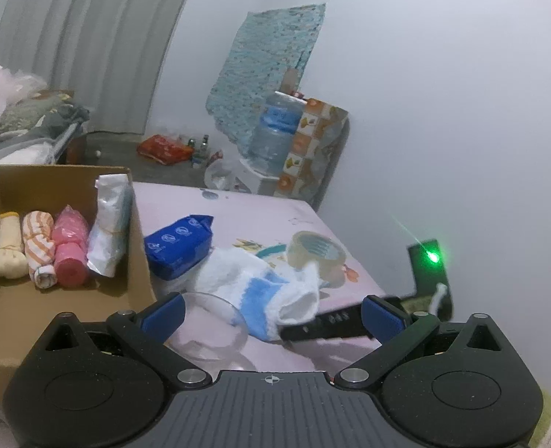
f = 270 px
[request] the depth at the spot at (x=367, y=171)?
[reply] 108.1 centimeters
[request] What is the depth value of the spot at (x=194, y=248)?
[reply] 31.0 centimeters
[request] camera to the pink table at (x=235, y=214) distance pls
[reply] 58.3 centimeters
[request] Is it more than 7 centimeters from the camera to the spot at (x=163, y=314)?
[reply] yes
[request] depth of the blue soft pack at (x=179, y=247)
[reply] 29.4 centimeters
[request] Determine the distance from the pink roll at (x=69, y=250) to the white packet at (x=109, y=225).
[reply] 6.5 centimeters
